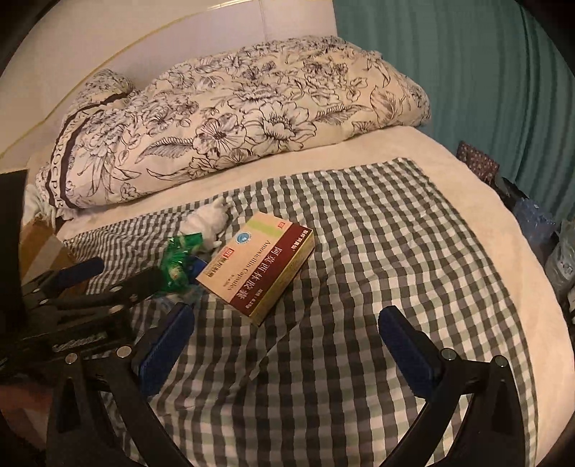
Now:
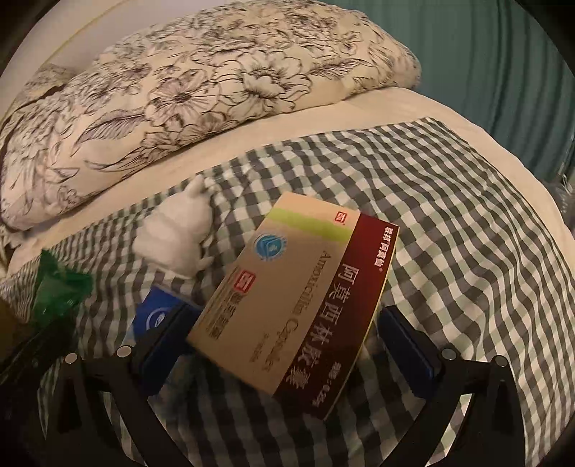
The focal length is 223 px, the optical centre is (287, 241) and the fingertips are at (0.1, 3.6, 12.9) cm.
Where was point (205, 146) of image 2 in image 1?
[234, 172]
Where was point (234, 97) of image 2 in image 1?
[256, 139]
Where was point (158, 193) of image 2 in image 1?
[197, 201]
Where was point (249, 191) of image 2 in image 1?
[249, 208]
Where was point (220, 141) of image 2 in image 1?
[244, 169]
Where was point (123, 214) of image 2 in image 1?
[172, 211]
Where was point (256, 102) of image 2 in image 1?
[272, 143]
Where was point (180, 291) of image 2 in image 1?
[200, 259]
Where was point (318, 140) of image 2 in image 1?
[302, 178]
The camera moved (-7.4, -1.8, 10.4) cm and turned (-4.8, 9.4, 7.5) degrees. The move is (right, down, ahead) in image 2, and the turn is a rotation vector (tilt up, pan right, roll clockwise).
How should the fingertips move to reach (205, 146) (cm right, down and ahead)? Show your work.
In image 1: (234, 172)
Lens distortion: too large to triangulate
Depth ≈ 26.2 cm
Right of the camera ≈ -10.9 cm
Down from the camera ≈ -12.6 cm
Offset = (right, down, depth) - fingertips = (-10.9, -12.6, 26.2) - (0.1, 3.6, 12.9) = (-11.0, -16.2, 13.3) cm
Between the fingers? no
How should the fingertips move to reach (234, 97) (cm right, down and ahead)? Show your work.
In image 1: (256, 139)
Lens distortion: too large to triangulate
Depth ≈ 24.2 cm
Right of the camera ≈ -6.9 cm
Down from the camera ≈ -18.9 cm
Offset = (right, down, depth) - fingertips = (-6.9, -18.9, 24.2) - (0.1, 3.6, 12.9) = (-7.0, -22.5, 11.3) cm
Between the fingers? no
